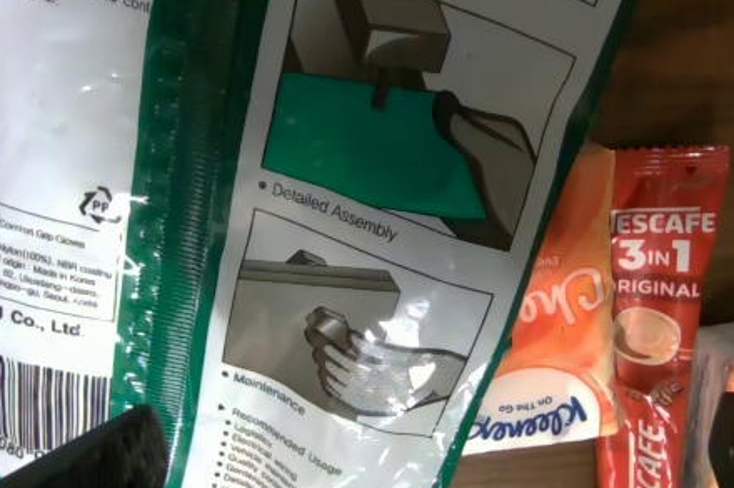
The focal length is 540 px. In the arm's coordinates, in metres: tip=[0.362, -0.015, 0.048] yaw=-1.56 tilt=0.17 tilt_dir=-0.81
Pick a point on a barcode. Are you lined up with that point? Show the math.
Barcode: at (40, 403)
Going straight down, the gripper lands at: (414, 386)
Offset right in the picture ≈ -0.087 m
Offset up in the picture ≈ -0.012 m
Picture right, in the arm's axes = (cos(yaw), sin(yaw)) = (cos(-1.56), sin(-1.56)) = (0.011, -1.000)
Picture up, in the arm's axes = (-sin(yaw), cos(yaw)) = (1.000, 0.011)
Move = offset right * picture right + offset up * picture up = -0.087 * (0.011, -1.000) + (-0.012) * (1.000, 0.011) = (-0.013, 0.087) m
Target = tip + move = (0.362, -0.015) + (-0.013, 0.087) = (0.349, 0.072) m
Length of the move = sqrt((-0.013)^2 + 0.087^2) = 0.088 m
Lined up (within 0.02 m)? 0.088 >= 0.02, so no
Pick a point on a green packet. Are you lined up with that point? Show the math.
Green packet: at (244, 263)
Going straight down, the gripper lands at: (414, 386)
Offset right in the picture ≈ -0.034 m
Offset up in the picture ≈ 0.025 m
Picture right, in the arm's axes = (cos(yaw), sin(yaw)) = (cos(-1.56), sin(-1.56)) = (0.011, -1.000)
Picture up, in the arm's axes = (-sin(yaw), cos(yaw)) = (1.000, 0.011)
Move = offset right * picture right + offset up * picture up = -0.034 * (0.011, -1.000) + 0.025 * (1.000, 0.011) = (0.025, 0.034) m
Target = tip + move = (0.362, -0.015) + (0.025, 0.034) = (0.387, 0.019) m
Length of the move = sqrt(0.025^2 + 0.034^2) = 0.042 m
Lined up (within 0.02 m)? 0.042 >= 0.02, so no
